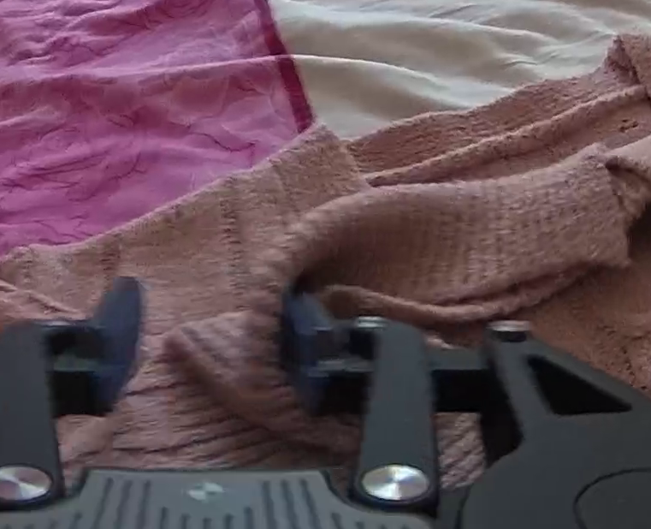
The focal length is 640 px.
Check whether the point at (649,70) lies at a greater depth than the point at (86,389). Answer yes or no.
Yes
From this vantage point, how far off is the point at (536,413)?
About 0.079 m
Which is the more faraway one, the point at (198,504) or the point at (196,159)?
The point at (196,159)
